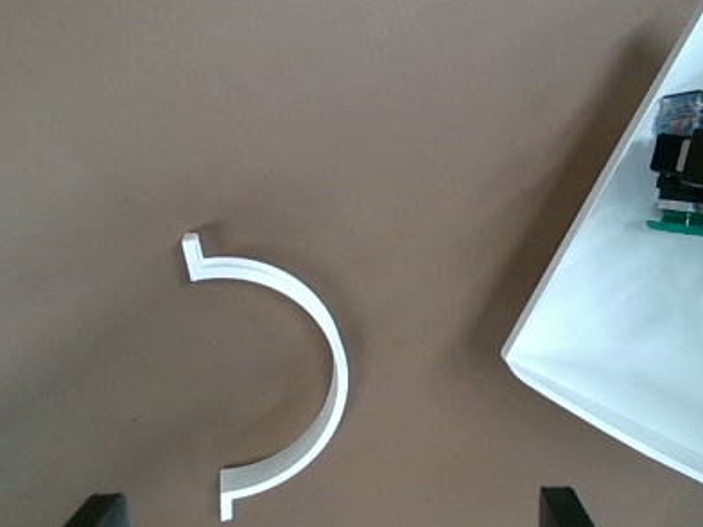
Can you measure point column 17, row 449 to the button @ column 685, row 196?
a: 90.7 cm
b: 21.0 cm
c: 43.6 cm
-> c
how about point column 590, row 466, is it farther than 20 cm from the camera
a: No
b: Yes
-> b
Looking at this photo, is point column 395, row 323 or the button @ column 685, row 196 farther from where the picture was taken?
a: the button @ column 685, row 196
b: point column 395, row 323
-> b
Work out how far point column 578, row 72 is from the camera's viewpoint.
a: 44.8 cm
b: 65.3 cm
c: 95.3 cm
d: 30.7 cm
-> a
